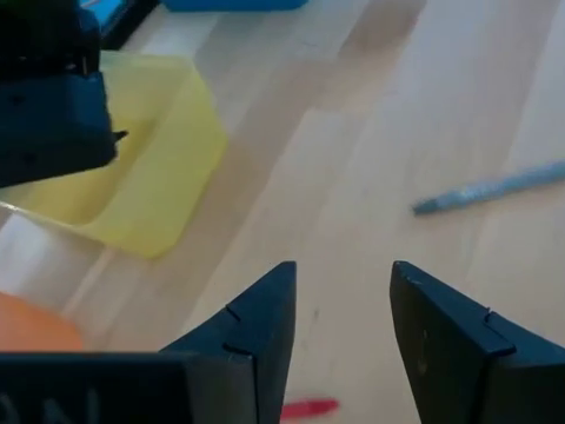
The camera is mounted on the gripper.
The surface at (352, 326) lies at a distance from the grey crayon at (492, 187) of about 11.3 centimeters.
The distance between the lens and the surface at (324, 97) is 29.0 centimeters.
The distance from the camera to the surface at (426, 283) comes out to 8.6 centimeters.
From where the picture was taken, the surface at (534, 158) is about 21.2 centimeters away.
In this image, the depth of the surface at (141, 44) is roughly 41.0 centimeters.
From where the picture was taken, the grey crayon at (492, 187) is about 21.1 centimeters away.
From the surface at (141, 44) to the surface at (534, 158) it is 38.3 centimeters.
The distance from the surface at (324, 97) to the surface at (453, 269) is 16.1 centimeters.
